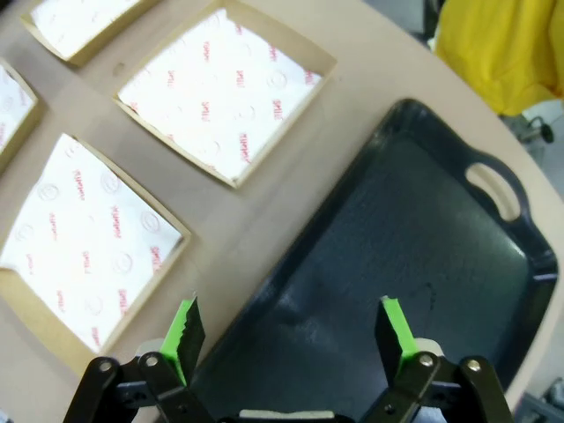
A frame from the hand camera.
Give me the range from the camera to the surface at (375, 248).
Seen from the camera, the surface at (375, 248) lies at a depth of 10.2 in.
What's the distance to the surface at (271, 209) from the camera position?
The distance from the camera to the surface at (271, 209) is 10.0 in.
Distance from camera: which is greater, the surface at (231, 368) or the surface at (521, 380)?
Between the surface at (521, 380) and the surface at (231, 368), the one that lies farther from the camera is the surface at (521, 380).
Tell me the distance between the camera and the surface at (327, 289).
From the lens, the surface at (327, 289) is about 9.8 in away.
